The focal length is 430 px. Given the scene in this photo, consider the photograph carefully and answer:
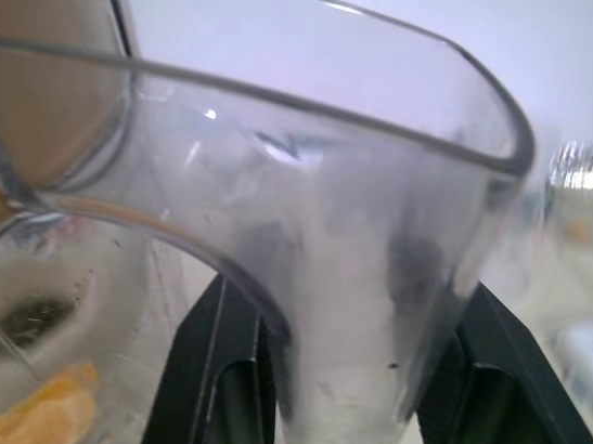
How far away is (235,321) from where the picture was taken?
0.219ft

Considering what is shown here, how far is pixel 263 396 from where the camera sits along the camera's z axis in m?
0.07

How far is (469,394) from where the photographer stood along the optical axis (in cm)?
6.5

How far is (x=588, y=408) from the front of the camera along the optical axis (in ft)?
1.01

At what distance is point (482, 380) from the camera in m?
0.06

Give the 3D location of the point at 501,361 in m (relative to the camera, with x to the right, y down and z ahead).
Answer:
(0.031, 0.021, 0.064)

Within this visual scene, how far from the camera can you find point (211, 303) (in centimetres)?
7.0

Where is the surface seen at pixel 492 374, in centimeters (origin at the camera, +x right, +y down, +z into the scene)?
(2.9, 2.2, 6.3)

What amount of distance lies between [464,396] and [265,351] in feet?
0.10

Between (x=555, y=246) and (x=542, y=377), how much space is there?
1.550 feet

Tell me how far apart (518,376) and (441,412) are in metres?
0.01

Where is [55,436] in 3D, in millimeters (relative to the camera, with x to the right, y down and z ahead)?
(-71, 64, 123)

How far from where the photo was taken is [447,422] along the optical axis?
6.8 centimetres

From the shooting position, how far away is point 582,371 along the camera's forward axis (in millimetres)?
326

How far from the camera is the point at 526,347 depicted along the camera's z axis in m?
0.07
